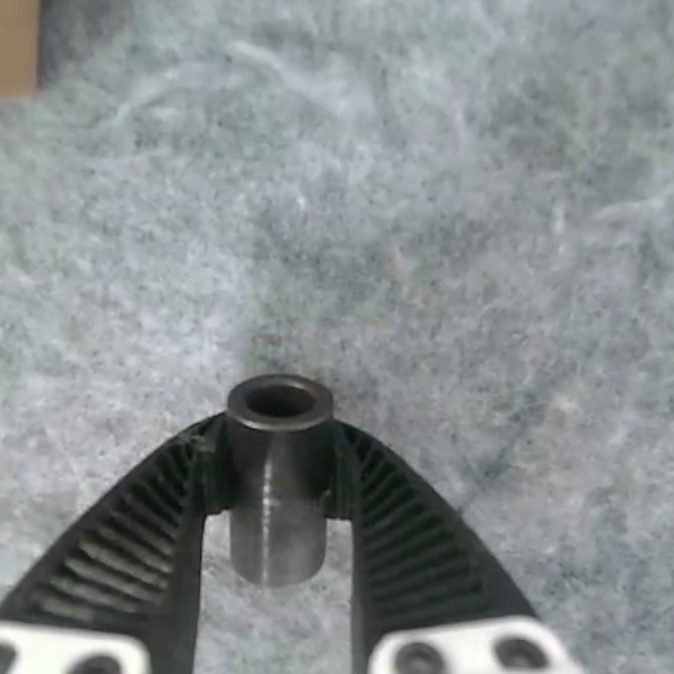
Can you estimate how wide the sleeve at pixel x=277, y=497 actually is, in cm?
Approximately 1.7 cm
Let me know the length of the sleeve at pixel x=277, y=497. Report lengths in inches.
Approximately 1.5 in
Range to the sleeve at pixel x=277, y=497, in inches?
Approximately 4.4 in
